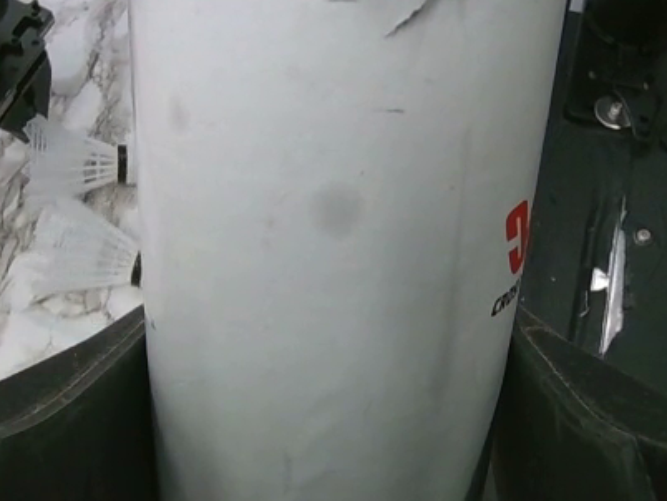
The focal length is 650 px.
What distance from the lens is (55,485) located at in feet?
0.27

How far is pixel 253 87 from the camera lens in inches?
3.08

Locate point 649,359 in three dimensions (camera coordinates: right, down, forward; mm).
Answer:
(186, 64, 376)

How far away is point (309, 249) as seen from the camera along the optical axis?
0.08 metres

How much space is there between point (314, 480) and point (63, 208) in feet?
1.30

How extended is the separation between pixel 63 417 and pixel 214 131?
0.135ft

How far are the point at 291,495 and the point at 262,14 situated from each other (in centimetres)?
6.6

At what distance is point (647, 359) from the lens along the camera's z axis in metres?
0.38

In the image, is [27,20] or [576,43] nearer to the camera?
[27,20]

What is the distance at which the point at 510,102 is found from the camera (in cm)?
8.5

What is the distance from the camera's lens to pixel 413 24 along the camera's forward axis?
74mm

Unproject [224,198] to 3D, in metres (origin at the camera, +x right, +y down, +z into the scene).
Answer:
(-0.014, -0.007, 0.084)

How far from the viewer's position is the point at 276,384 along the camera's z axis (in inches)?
3.53

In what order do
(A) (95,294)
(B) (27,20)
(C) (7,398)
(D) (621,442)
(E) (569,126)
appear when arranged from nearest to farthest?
(D) (621,442), (C) (7,398), (B) (27,20), (A) (95,294), (E) (569,126)

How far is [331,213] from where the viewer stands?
8.1cm

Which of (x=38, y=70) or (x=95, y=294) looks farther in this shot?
(x=95, y=294)

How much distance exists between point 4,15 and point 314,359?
14.02 inches

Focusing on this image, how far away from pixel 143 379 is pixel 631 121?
0.42 meters

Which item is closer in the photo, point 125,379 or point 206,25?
point 206,25

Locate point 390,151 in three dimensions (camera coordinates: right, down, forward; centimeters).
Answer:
(0.7, -1.2, 7.9)

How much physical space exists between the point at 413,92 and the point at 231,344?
4.2 cm

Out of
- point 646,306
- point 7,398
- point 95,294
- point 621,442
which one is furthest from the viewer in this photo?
point 95,294

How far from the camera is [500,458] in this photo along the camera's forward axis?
4.67 inches
